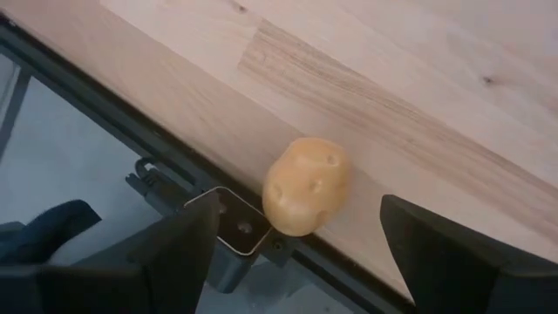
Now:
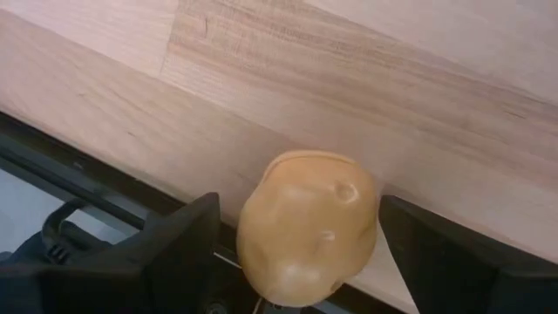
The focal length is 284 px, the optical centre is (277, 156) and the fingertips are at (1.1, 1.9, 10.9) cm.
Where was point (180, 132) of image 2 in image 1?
[235, 121]
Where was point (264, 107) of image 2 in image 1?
[291, 112]
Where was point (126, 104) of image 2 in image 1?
[202, 98]
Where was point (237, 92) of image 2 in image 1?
[276, 101]
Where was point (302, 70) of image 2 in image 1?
[319, 93]
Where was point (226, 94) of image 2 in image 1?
[269, 101]
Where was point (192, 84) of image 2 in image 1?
[249, 91]
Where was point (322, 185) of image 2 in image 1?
[320, 155]
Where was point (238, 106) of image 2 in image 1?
[275, 109]
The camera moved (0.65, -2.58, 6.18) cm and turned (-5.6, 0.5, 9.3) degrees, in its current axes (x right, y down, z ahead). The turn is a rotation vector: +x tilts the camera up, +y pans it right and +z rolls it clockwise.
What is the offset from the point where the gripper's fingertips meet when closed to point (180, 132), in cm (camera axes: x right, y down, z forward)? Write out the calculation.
Match in image 1: (235, 121)
Lens distortion: small
Without the rotation = (235, 121) rotated by (5.6, -0.5, -9.3) degrees = (224, 100)
Shift in x = 224 - 180 = 44 px
Pixels from centre = 224 - 277 = -53 px
Depth = (focal length * move right - pixels from centre * move ahead) / shift = (284 * 0.65 - (-53) * 6.18) / 44 = (184.6 - (-327.54)) / 44 = 512.14 / 44 = 11.6 cm
Right of the camera = (x - centre x) * depth / focal length = (180 - 277) * 11.6 / 284 = -4.0 cm
Down from the camera = (y - centre y) * depth / focal length = (132 - 156) * 11.6 / 284 = -1.0 cm
From the fingertips = (right, down, depth) - fingertips = (-4.0, -1.0, 11.6) - (1.1, 1.9, 10.9) = (-5.1, -2.9, 0.7) cm
Would the fingertips close on that exact spot? no
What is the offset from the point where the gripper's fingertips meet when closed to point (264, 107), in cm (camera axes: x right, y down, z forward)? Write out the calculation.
Match in image 1: (291, 112)
Lens distortion: small
Without the rotation = (291, 112) rotated by (5.6, -0.5, -9.3) degrees = (279, 82)
Shift in y = 82 - 107 = -25 px
Pixels from centre = 82 - 156 = -74 px
Depth = (focal length * move down - pixels from centre * move ahead) / shift = (284 * (-2.58) - (-74) * 6.18) / (-25) = (-732.72 - (-457.32)) / (-25) = -275.4 / (-25) = 11.0 cm
Right of the camera = (x - centre x) * depth / focal length = (264 - 277) * 11.0 / 284 = -0.5 cm
Down from the camera = (y - centre y) * depth / focal length = (107 - 156) * 11.0 / 284 = -1.9 cm
From the fingertips = (right, down, depth) - fingertips = (-0.5, -1.9, 11.0) - (1.1, 1.9, 10.9) = (-1.6, -3.8, 0.1) cm
Would the fingertips close on that exact spot? no
